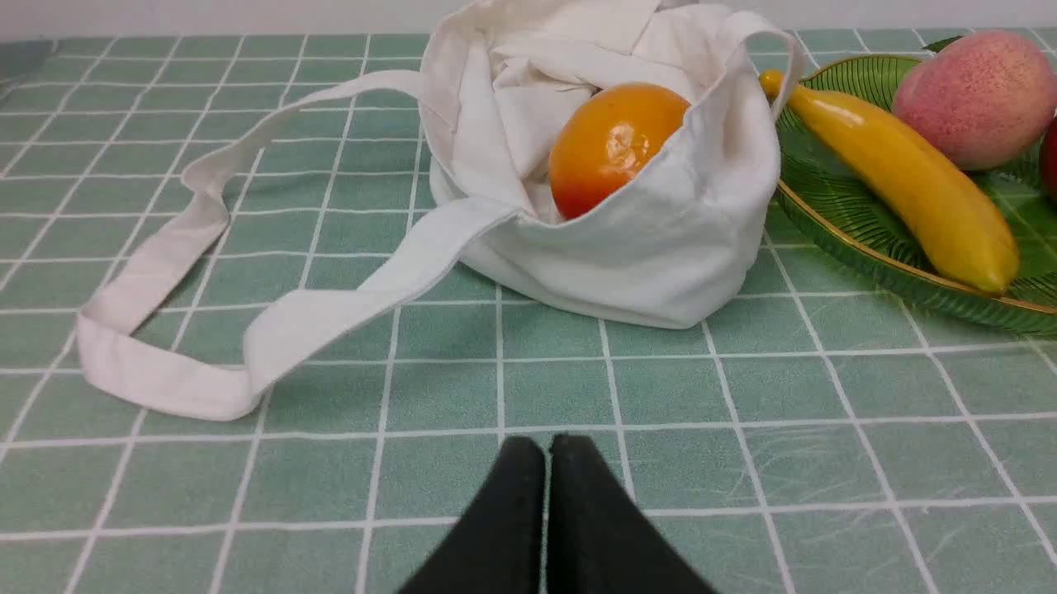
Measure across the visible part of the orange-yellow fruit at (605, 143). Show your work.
True size: about 7.1 cm
Edges: (554, 199), (659, 86)
Size in pixels = sqrt((659 - 554)^2 + (199 - 86)^2) = 154 px
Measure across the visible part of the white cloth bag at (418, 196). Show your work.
True size: about 30.9 cm
Edges: (132, 254), (774, 125)
Size in pixels = sqrt((774 - 132)^2 + (254 - 125)^2) = 655 px
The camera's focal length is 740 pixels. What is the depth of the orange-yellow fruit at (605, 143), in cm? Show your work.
Depth = focal length * true size / size in pixels = 740 * 7.1 / 154 = 34.1 cm
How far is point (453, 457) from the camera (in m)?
0.29
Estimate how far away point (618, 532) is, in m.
0.09
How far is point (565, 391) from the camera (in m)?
0.31
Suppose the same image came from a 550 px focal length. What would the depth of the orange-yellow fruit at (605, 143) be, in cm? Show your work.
Depth = focal length * true size / size in pixels = 550 * 7.1 / 154 = 25.4 cm
